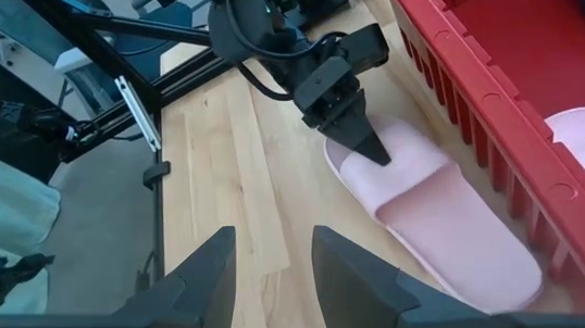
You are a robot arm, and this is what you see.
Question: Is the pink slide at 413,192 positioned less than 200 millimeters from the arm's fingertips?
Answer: Nope

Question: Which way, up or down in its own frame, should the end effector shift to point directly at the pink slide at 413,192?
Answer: Down

